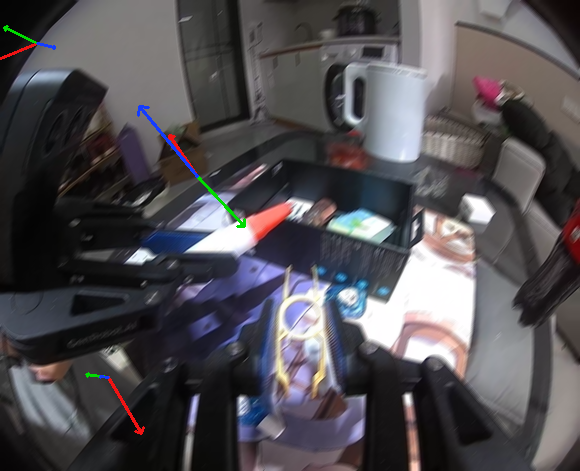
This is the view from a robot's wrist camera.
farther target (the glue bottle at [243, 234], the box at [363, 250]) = the box
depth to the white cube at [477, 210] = 27.8cm
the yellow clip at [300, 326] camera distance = 19.8cm
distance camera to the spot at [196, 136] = 137.1cm
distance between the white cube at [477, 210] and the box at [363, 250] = 27.3cm
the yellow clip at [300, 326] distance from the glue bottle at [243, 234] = 10.4cm
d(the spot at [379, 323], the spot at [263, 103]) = 270.3cm
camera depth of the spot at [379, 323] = 19.3cm
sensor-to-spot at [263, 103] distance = 215.8cm
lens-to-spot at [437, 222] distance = 28.7cm
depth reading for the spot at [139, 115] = 112.6cm
